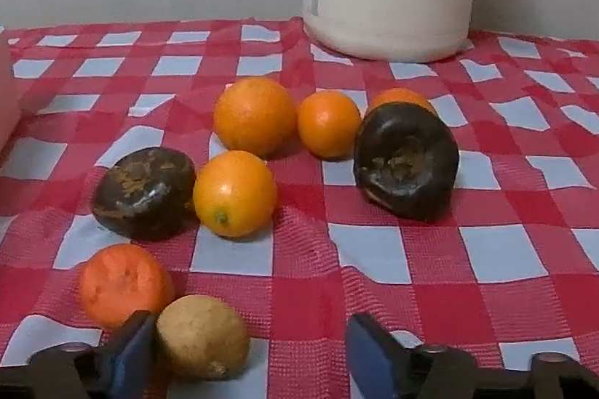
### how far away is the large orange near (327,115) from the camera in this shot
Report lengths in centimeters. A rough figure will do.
25 cm.

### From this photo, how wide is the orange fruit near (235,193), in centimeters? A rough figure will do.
3 cm.

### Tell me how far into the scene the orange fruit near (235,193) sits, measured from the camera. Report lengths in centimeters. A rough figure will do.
20 cm.

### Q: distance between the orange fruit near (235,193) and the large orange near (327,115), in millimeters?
73 mm.

